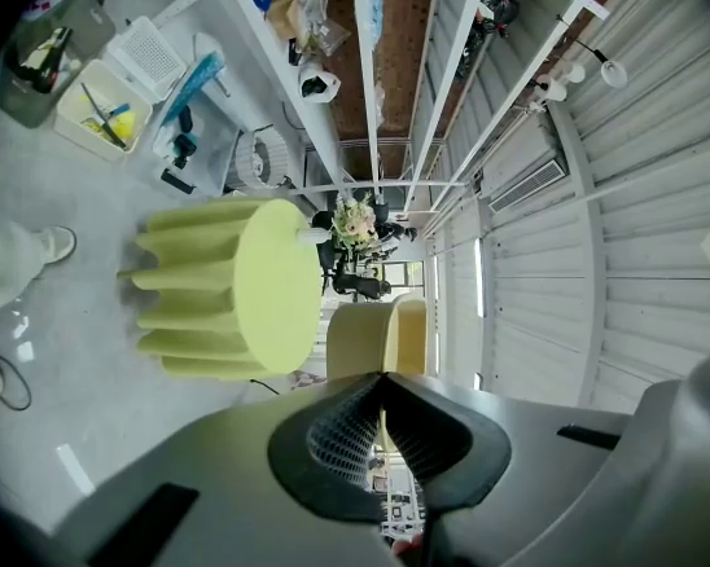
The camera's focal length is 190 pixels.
* **pixel (248,333) camera distance:** 0.48 m
* **viewer distance to the container at (366,338):** 0.12 m
